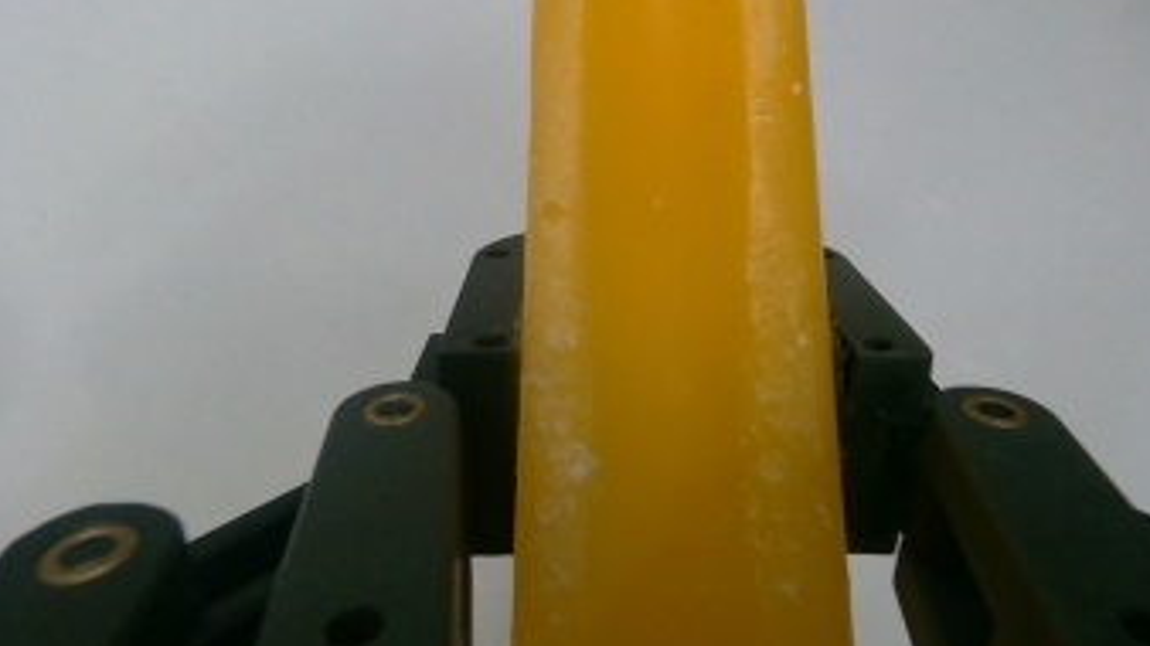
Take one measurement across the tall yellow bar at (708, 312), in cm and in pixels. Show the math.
Physical span: about 3.2 cm
Opposite edges: (525, 312), (825, 312)
Apparent span = 825 - 525 = 300 px
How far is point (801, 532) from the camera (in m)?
0.071
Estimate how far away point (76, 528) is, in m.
0.061
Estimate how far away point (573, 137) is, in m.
0.084
